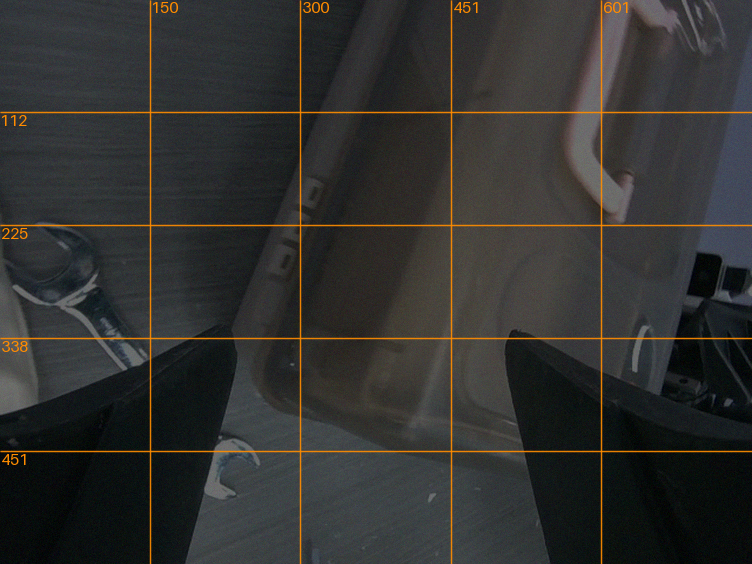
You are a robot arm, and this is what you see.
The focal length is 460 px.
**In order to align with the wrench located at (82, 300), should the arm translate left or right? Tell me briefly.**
Left, that's it.

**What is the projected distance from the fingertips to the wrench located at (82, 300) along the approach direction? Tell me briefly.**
Around 8.9 cm forward.

